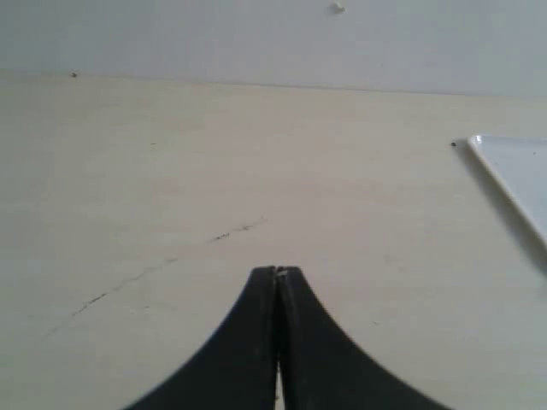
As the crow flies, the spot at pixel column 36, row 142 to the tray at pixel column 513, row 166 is 56.6 cm.
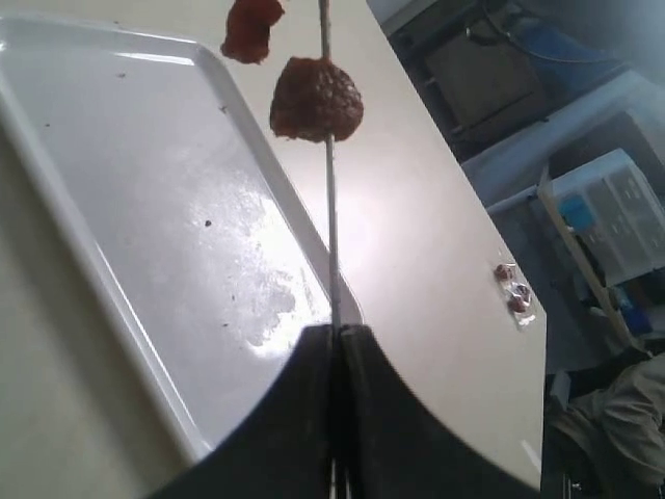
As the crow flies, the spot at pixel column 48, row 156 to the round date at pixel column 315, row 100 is 17.4 cm.
